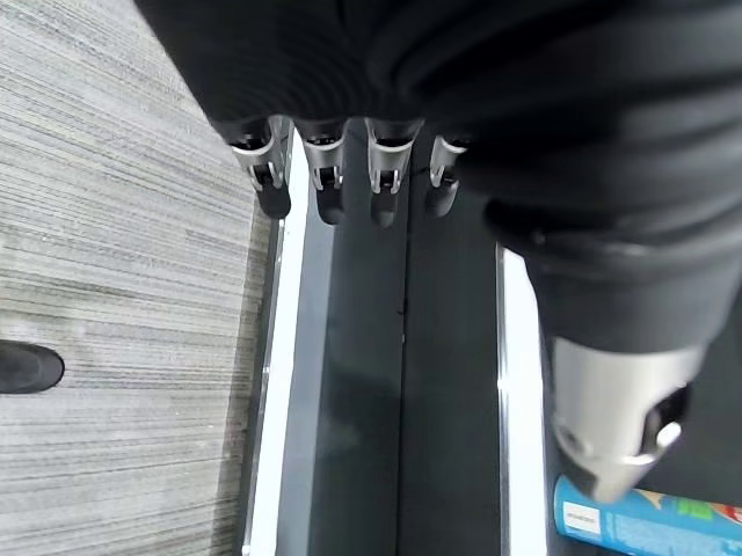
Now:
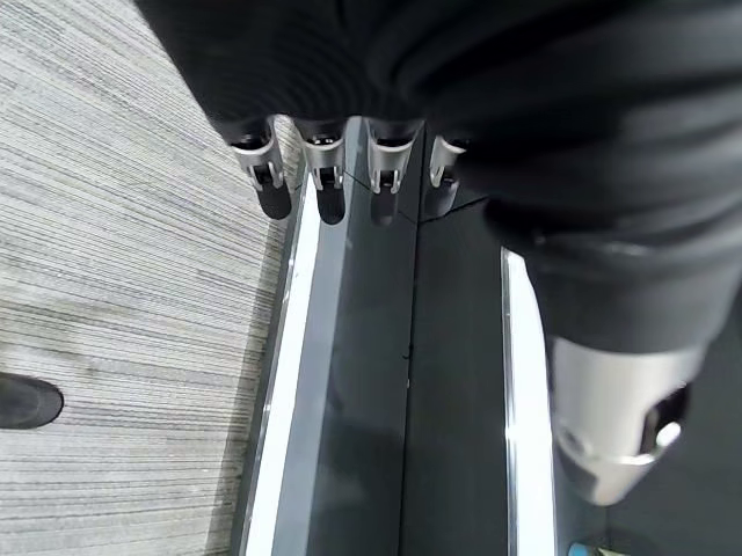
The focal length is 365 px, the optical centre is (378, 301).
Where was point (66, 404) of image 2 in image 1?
[67, 368]
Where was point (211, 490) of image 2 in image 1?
[218, 444]
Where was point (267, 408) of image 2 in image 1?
[266, 370]
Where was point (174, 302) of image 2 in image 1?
[165, 264]
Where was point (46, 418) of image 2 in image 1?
[49, 382]
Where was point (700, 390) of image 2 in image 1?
hidden
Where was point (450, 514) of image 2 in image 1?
[445, 457]
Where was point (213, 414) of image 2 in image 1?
[214, 373]
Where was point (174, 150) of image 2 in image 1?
[149, 100]
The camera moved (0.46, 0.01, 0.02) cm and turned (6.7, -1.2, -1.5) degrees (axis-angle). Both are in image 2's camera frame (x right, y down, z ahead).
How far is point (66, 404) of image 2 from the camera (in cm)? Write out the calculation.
Match in image 1: (67, 368)
Lens distortion: small
Without the rotation = (67, 368) rotated by (-6.7, 1.2, 1.5) degrees = (70, 403)
Parallax in x = 70 - 66 = 4 px, too small to triangulate
Depth ≈ 53.3 cm
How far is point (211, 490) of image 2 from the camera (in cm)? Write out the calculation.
Match in image 1: (218, 444)
Lens distortion: small
Without the rotation = (218, 444) rotated by (-6.7, 1.2, 1.5) degrees = (214, 490)
Parallax in x = 214 - 211 = 3 px, too small to triangulate
Depth ≈ 65.8 cm
